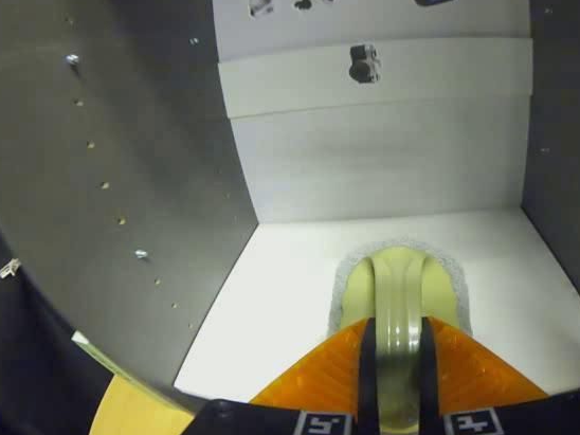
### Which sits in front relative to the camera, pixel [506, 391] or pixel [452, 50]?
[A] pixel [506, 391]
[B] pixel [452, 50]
[A]

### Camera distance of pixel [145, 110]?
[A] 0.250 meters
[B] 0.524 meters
[A]

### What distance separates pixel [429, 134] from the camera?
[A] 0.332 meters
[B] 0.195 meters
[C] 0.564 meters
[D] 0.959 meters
[A]

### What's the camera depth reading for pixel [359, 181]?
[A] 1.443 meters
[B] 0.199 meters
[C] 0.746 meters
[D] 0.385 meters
[D]

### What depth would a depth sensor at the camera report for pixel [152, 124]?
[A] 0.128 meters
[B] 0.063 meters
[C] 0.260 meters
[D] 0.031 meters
[C]

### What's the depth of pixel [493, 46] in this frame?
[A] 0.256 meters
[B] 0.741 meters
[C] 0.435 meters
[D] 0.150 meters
[A]

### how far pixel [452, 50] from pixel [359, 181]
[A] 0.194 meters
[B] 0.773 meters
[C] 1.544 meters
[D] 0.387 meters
[A]

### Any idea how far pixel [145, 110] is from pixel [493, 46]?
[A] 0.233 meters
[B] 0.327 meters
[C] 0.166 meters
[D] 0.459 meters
[B]

